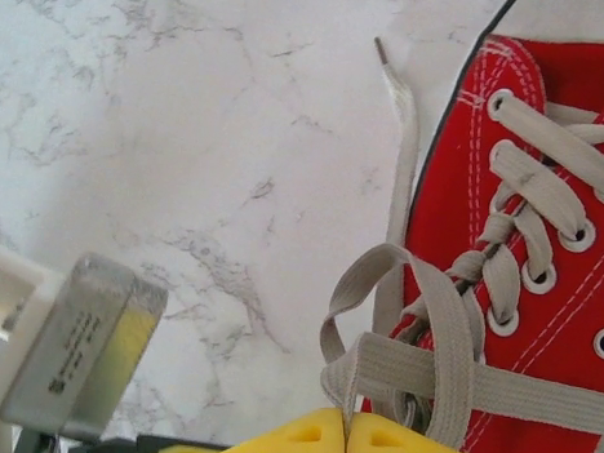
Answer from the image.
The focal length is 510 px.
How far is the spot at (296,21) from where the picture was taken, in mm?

I'd estimate 261 millimeters.

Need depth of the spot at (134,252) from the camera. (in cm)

I'd say 29.2 centimeters.

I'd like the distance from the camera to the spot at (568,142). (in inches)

I'd say 5.2 inches.

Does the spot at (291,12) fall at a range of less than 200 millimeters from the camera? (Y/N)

N

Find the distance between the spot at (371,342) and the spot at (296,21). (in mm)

roughly 199 millimeters

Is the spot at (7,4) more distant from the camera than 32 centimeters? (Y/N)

Y

